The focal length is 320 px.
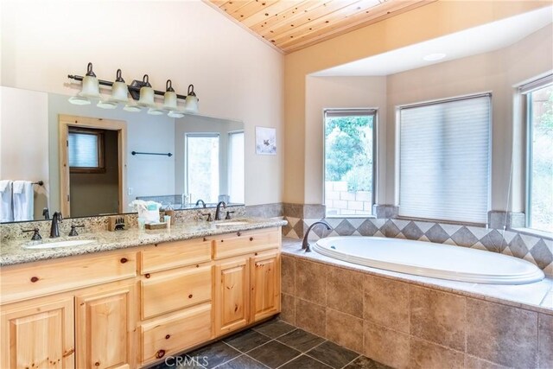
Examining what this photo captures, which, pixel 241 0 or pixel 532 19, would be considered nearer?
pixel 532 19

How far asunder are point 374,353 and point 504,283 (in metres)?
0.96

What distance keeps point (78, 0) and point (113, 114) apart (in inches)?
30.9

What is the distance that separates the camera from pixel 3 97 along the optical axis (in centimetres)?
196

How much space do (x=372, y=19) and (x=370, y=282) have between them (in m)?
2.28

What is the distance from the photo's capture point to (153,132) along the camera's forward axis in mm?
2625

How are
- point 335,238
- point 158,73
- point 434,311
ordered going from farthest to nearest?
point 335,238, point 158,73, point 434,311

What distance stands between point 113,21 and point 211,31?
0.89 metres

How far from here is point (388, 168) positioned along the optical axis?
3459 millimetres

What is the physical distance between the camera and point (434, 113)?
3.18 meters

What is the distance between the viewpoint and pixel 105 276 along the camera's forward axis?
71.4 inches

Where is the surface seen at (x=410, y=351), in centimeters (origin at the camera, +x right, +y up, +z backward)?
(88, -109, -207)

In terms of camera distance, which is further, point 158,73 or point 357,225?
point 357,225

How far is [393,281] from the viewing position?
216 centimetres

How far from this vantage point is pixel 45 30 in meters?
2.09

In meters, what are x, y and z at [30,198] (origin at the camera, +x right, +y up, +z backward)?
(-1.59, -0.09, -2.04)

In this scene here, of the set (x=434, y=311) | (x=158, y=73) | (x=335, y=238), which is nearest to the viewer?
(x=434, y=311)

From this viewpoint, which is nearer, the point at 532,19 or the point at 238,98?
the point at 532,19

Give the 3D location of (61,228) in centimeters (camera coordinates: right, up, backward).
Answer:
(-144, -29, -212)

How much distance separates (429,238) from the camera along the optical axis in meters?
3.15

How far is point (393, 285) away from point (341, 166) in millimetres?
1659

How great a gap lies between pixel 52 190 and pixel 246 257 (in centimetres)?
145

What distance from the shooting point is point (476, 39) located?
2.55 meters
